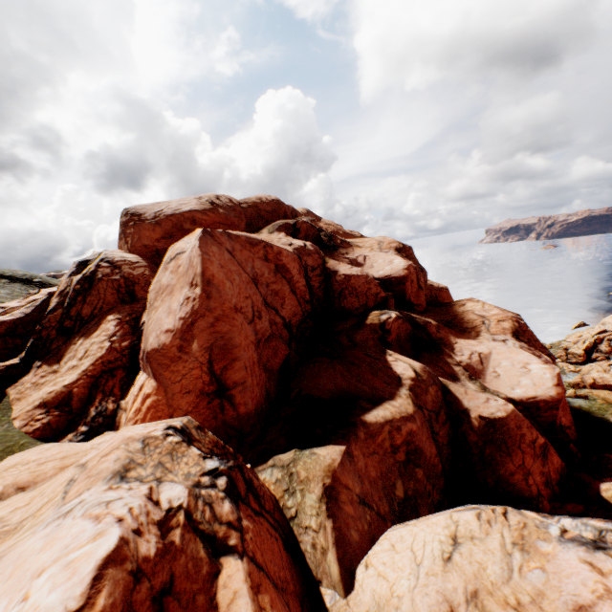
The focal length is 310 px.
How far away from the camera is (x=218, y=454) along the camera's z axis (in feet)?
38.2

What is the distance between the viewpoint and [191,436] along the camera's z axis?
36.6ft

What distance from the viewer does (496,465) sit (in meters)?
18.9

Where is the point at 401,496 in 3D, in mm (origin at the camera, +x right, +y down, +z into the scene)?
(4448, 8918, 14305)

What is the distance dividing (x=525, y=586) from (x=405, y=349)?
19.1 m

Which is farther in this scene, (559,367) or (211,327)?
(559,367)

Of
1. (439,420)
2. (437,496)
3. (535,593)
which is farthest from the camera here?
(439,420)

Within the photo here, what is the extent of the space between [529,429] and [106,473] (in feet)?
76.6

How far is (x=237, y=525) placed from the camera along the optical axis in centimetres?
771

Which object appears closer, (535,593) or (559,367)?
(535,593)

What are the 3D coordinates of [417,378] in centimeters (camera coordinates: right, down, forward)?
(743, 482, 2042)

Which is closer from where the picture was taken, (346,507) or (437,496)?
(346,507)

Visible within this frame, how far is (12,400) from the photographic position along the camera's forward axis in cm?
2248

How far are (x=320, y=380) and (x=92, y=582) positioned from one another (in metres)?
15.1

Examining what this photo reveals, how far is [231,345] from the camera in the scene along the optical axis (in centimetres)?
1645

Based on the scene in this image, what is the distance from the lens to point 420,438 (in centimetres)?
1617

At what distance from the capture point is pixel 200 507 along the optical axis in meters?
7.48

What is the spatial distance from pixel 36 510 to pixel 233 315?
36.7 ft

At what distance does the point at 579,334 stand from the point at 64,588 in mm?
68878

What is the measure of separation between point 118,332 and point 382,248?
29591 mm

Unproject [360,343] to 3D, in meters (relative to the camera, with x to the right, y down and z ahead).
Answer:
(4.37, 3.00, 24.33)

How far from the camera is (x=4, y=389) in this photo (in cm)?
2341

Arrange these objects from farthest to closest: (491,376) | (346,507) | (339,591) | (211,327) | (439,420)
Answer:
(491,376) → (439,420) → (211,327) → (346,507) → (339,591)
